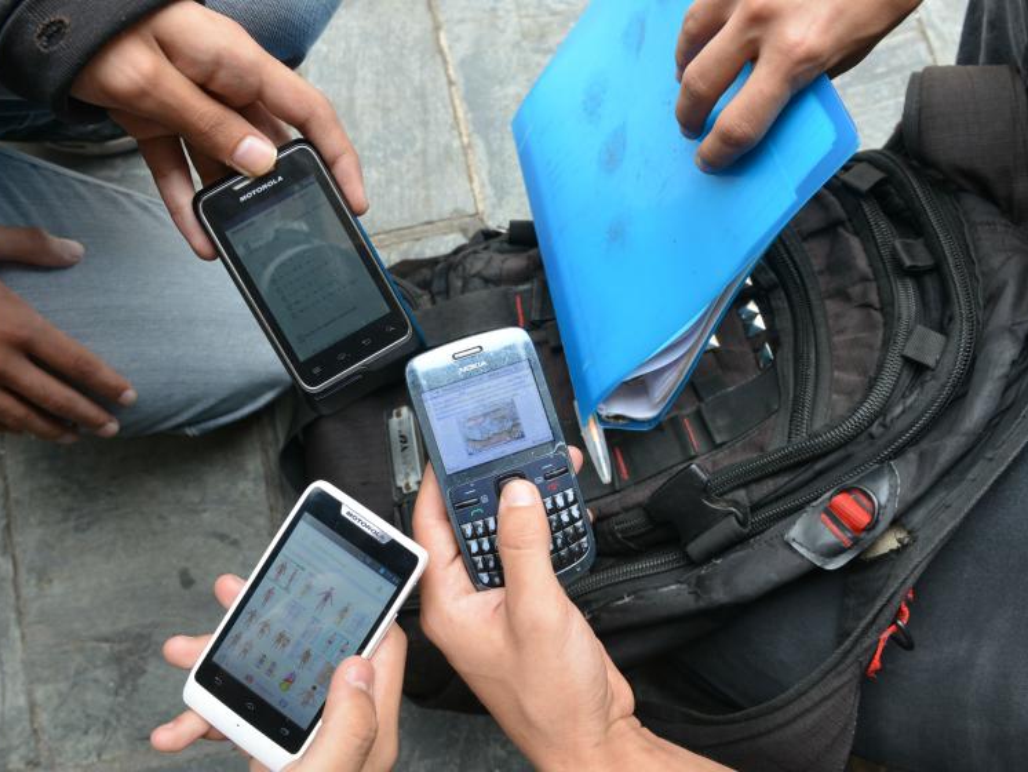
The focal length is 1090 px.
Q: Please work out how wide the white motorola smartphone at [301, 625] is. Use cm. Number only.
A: 6.7
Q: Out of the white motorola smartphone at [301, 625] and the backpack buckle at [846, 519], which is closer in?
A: backpack buckle
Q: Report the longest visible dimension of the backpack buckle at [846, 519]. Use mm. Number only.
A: 51
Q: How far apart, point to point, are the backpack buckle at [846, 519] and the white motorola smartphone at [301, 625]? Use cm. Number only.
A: 25.5
